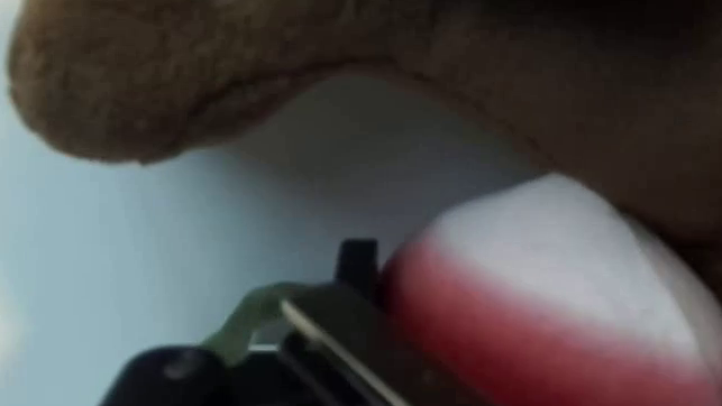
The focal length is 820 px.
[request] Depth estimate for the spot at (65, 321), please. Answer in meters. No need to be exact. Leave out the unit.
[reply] 0.19
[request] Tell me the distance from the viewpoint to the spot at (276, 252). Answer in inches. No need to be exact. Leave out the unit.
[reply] 7
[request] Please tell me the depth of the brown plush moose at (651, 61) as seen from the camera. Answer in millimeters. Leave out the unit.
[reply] 122
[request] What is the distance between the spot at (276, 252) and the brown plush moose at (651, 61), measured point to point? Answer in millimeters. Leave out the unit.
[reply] 96
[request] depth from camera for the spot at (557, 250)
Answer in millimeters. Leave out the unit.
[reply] 134
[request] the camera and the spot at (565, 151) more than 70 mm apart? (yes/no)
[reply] yes
